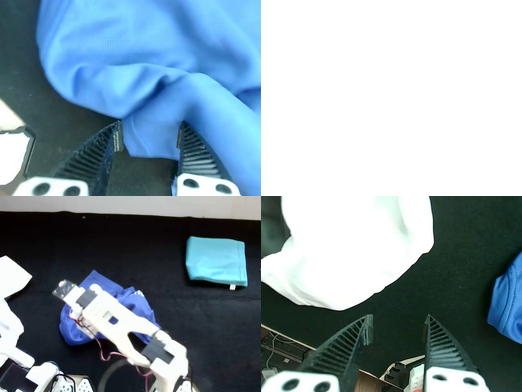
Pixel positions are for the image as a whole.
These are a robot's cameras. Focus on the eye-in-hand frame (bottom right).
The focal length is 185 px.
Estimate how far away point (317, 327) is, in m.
0.273
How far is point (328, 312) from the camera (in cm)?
26.1
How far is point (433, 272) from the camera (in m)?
0.227
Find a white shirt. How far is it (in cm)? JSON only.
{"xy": [351, 249], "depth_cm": 20.0}
